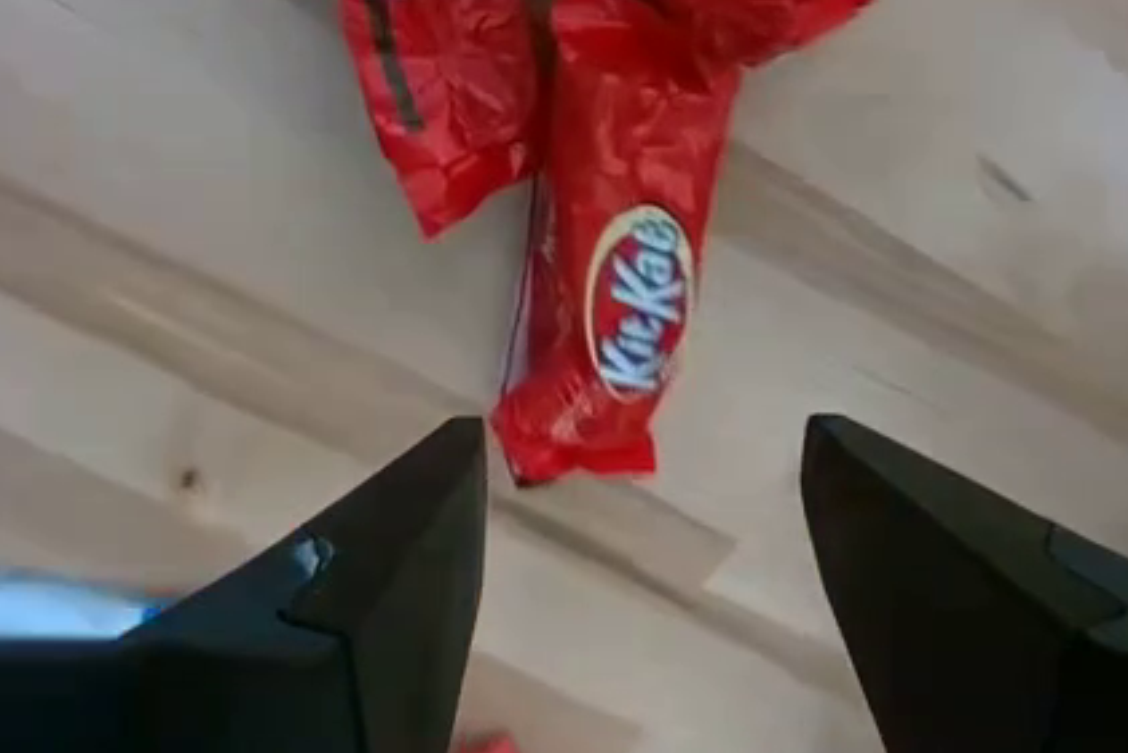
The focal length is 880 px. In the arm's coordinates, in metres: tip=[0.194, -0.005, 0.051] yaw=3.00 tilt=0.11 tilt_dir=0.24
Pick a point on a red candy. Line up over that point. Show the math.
Red candy: pixel (609, 277)
Where the gripper would land: (676, 329)
Gap right in the image: about -0.010 m
Gap up in the image: about 0.010 m
Image right, in the arm's axes = (cos(yaw), sin(yaw)) = (cos(3.00), sin(3.00)) = (-0.990, 0.141)
Image up, in the arm's axes = (-sin(yaw), cos(yaw)) = (-0.141, -0.990)
Move = gap right * image right + gap up * image up = -0.010 * (-0.990, 0.141) + 0.010 * (-0.141, -0.990) = (0.008, -0.011) m
Target = tip + move = (0.194, -0.005) + (0.008, -0.011) = (0.202, -0.016) m
Distance to move = sqrt(0.008^2 + (-0.011)^2) = 0.014 m
Lined up before moving (within 0.02 m)? 0.014 < 0.02, so yes
